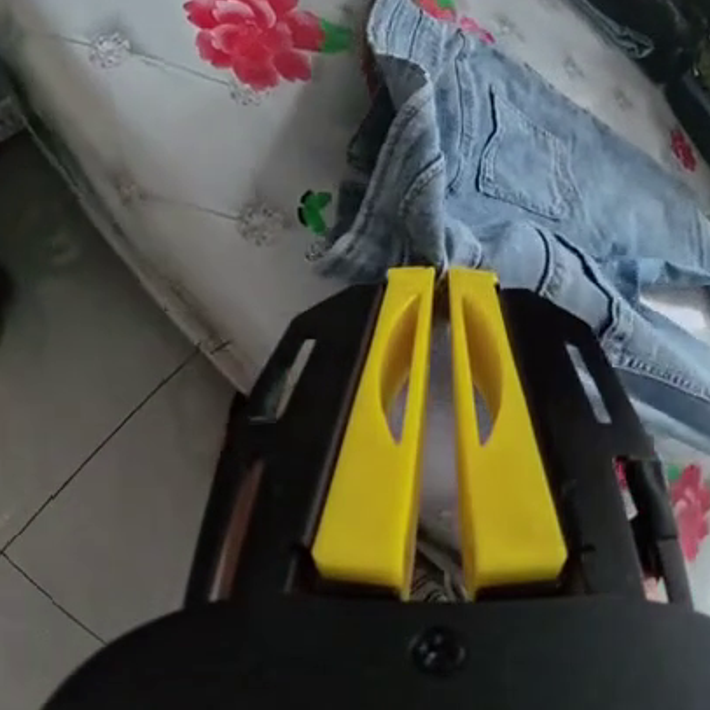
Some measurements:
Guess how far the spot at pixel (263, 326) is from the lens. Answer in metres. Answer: Around 0.420m.
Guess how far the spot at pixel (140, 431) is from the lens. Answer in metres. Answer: Around 1.137m.
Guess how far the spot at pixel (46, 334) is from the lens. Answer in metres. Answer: Around 1.089m.
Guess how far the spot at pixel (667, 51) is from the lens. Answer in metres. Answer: Around 0.670m.
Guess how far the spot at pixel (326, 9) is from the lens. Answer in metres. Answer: Around 0.451m.
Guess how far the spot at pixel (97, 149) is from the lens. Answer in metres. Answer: Around 0.383m.
